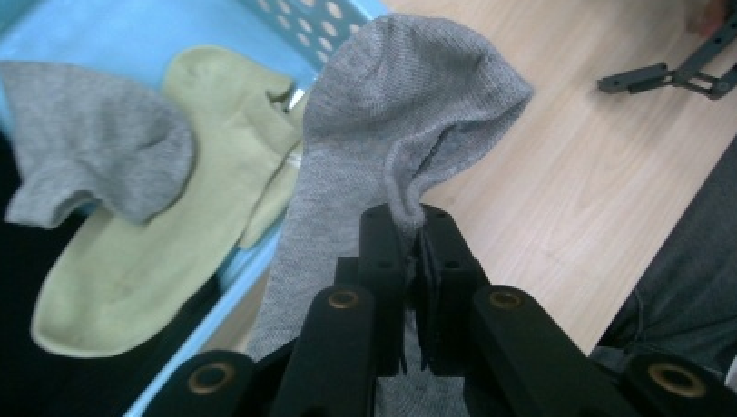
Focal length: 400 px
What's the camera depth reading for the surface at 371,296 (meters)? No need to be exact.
Approx. 0.07 m.
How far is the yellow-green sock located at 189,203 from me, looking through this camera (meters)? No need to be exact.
Approx. 0.22 m.
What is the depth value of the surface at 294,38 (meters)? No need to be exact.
Approx. 0.24 m.
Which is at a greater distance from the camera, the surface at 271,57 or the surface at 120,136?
The surface at 271,57.
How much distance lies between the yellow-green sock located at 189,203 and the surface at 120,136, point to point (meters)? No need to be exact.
Approx. 0.05 m.
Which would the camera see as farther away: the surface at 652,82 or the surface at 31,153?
The surface at 652,82.
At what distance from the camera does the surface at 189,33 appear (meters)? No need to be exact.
Approx. 0.24 m.
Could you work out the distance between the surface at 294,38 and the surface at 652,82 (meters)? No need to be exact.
Approx. 0.24 m.
